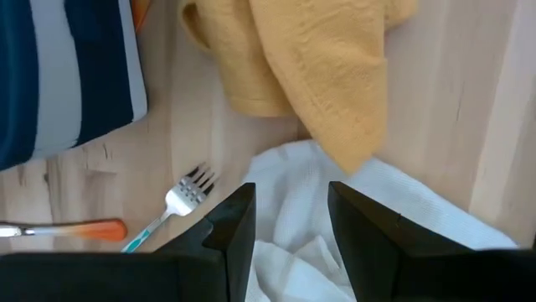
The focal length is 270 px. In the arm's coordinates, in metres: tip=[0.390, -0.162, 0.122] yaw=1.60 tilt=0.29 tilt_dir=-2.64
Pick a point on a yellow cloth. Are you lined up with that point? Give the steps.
Yellow cloth: pixel (296, 49)
Going straight down, the gripper lands at: (299, 157)
Gap right in the image ≈ -0.002 m
Gap up in the image ≈ 0.073 m
Image right, in the arm's axes = (cos(yaw), sin(yaw)) = (cos(1.60), sin(1.60)) = (-0.029, 1.000)
Image up, in the arm's axes = (-sin(yaw), cos(yaw)) = (-1.000, -0.029)
Move = gap right × image right + gap up × image up = -0.002 × (-0.029, 1.000) + 0.073 × (-1.000, -0.029) = (-0.073, -0.004) m
Target = tip + move = (0.390, -0.162) + (-0.073, -0.004) = (0.317, -0.166) m
Distance to move = √((-0.073)² + (-0.004)²) = 0.073 m
Lined up (within 0.02 m)? 0.073 ≥ 0.02, so no
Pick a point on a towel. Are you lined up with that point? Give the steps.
Towel: pixel (298, 268)
Going straight down, the gripper lands at: (299, 157)
Gap right in the image ≈ 0.001 m
Gap up in the image ≈ -0.094 m
Image right, in the arm's axes = (cos(yaw), sin(yaw)) = (cos(1.60), sin(1.60)) = (-0.029, 1.000)
Image up, in the arm's axes = (-sin(yaw), cos(yaw)) = (-1.000, -0.029)
Move = gap right × image right + gap up × image up = 0.001 × (-0.029, 1.000) + (-0.094) × (-1.000, -0.029) = (0.094, 0.004) m
Target = tip + move = (0.390, -0.162) + (0.094, 0.004) = (0.484, -0.158) m
Distance to move = √(0.094² + 0.004²) = 0.094 m
Lined up (within 0.02 m)? 0.094 ≥ 0.02, so no
